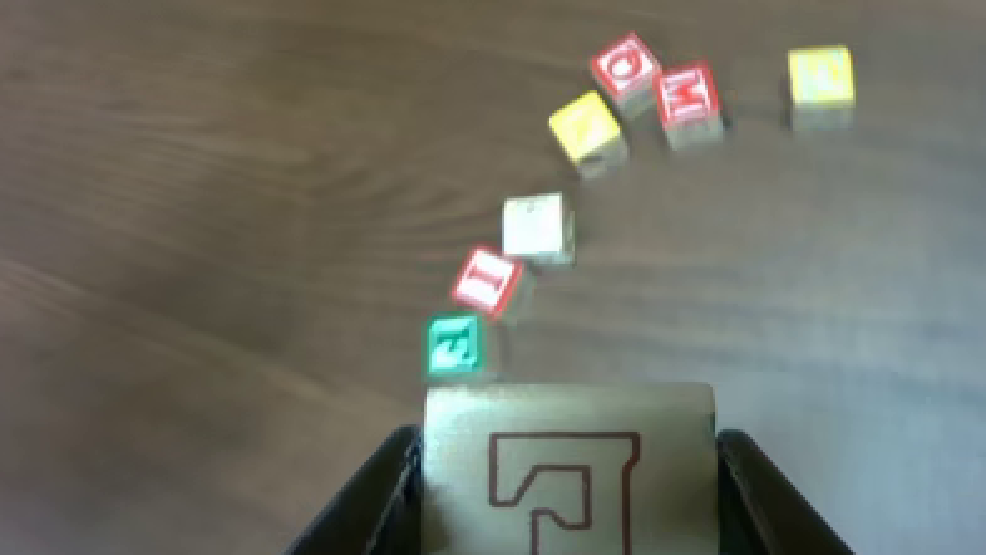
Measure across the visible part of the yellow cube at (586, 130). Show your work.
True size ≈ 4.0 cm
Opposite edges: (569, 103), (610, 167)
Size in the image = √((610 - 569)² + (167 - 103)²) = 76 px
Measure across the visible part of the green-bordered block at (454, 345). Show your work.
True size ≈ 3.3 cm
Opposite edges: (427, 345), (493, 345)
Size in the image = 493 - 427 = 66 px
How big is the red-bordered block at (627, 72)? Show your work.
True size ≈ 3.8 cm
Opposite edges: (610, 48), (651, 105)
Size in the image = √((651 - 610)² + (105 - 48)²) = 70 px
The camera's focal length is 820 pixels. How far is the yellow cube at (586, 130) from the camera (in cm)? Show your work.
Depth = focal length × true size / size in the image = 820 × 4.0 / 76 = 43.2 cm
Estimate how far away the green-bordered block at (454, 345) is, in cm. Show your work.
Depth = focal length × true size / size in the image = 820 × 3.3 / 66 = 41.0 cm
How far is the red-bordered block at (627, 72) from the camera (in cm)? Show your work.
Depth = focal length × true size / size in the image = 820 × 3.8 / 70 = 44.5 cm
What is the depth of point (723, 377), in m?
0.393
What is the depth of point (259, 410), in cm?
44.4
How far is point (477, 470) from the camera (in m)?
0.085
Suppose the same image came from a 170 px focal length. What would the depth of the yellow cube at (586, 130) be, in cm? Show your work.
Depth = focal length × true size / size in the image = 170 × 4.0 / 76 = 8.9 cm
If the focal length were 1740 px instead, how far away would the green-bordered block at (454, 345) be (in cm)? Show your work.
Depth = focal length × true size / size in the image = 1740 × 3.3 / 66 = 87.0 cm
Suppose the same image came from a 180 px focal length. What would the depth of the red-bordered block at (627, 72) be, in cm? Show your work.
Depth = focal length × true size / size in the image = 180 × 3.8 / 70 = 9.8 cm
